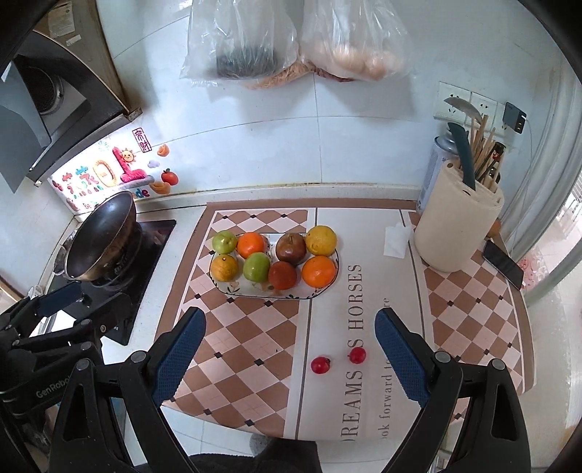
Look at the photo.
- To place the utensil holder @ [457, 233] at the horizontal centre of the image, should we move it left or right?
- left
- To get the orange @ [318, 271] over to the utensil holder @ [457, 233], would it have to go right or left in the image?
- right
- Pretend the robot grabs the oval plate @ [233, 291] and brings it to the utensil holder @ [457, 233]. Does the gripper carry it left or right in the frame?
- right
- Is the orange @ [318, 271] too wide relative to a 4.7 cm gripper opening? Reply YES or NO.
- YES
